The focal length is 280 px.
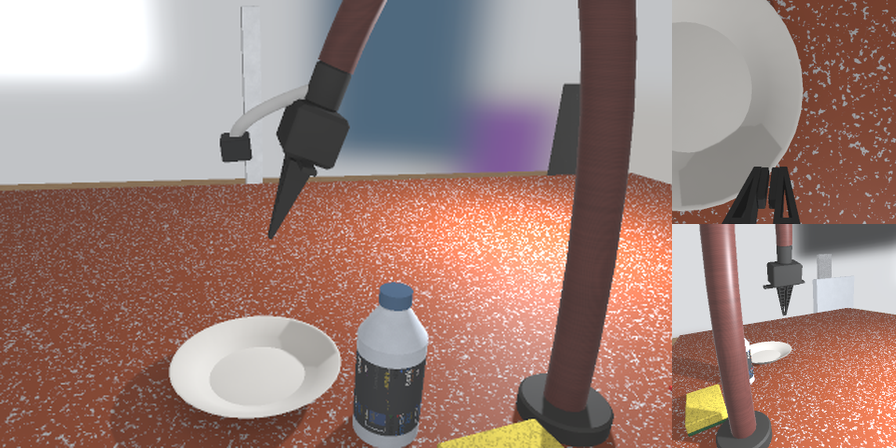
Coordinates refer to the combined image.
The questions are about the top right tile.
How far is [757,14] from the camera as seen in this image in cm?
20.5

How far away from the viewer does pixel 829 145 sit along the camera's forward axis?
0.24m

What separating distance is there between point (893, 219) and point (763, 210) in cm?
11.2

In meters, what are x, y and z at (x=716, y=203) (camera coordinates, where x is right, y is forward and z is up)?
(-0.051, 0.221, -0.070)

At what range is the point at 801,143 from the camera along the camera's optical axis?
0.781 ft

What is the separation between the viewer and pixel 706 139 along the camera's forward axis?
9.21 inches

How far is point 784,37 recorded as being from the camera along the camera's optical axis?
204mm

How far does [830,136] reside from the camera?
0.778 ft

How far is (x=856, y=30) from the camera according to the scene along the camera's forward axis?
0.22 meters

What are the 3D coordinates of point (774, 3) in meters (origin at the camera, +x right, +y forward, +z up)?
(-0.008, 0.222, 0.087)

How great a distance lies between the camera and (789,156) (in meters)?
0.24

